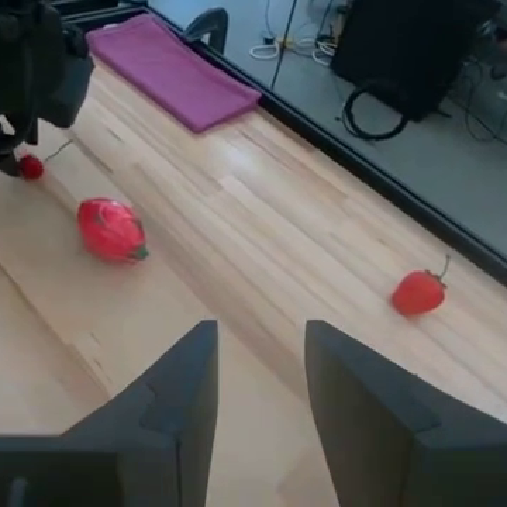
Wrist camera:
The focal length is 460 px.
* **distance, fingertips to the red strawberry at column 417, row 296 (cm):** 35.7
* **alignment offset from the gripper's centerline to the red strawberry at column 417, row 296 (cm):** 16.8 right, 12.9 down
